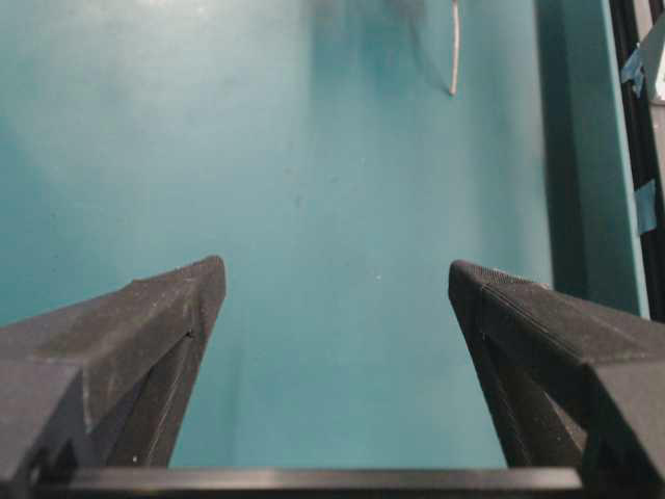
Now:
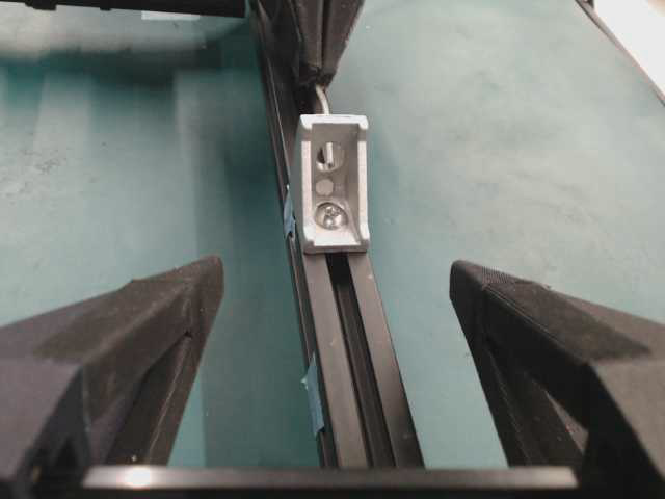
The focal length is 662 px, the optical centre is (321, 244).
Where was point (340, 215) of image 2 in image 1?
out of view
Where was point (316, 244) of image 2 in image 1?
[662, 98]
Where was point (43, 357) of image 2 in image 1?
on the gripper
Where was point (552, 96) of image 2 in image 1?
out of view
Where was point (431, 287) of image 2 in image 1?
out of view
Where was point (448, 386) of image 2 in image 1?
out of view
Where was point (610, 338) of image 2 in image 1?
on the gripper
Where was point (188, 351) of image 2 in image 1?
on the gripper
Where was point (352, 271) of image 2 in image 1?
out of view
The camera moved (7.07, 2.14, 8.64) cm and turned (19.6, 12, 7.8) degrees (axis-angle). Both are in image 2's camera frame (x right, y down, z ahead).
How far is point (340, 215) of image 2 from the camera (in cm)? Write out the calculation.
Same point in image 1: out of view, so can't triangulate
Depth by eye ≈ 19.1 cm
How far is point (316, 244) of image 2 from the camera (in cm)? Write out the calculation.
Same point in image 1: (662, 98)
Lens distortion: small
With the camera's turn undone = (662, 98) rotated by (-19.6, -12, -7.8) degrees = (490, 298)
Disparity in x = 490 − 316 = 174 px
Pixels from centre = 490 − 321 = 169 px
Depth = (focal length × move right − pixels from centre × move ahead) ÷ disparity = (662 × 7.07 − 169 × 8.64) ÷ 174 = (4680.34 − 1460.16) ÷ 174 = 3220.18 ÷ 174 = 18.5 cm
